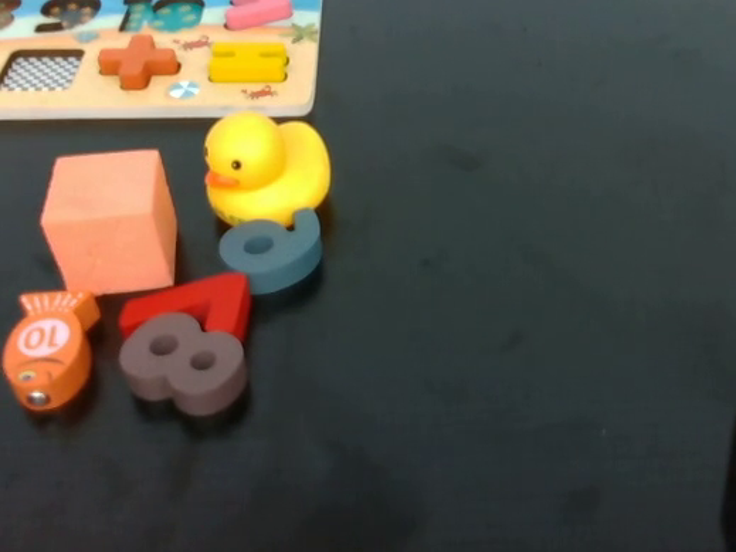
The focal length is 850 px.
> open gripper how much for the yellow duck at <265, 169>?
~4.7 cm.
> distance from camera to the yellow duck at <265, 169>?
~31.3 cm.
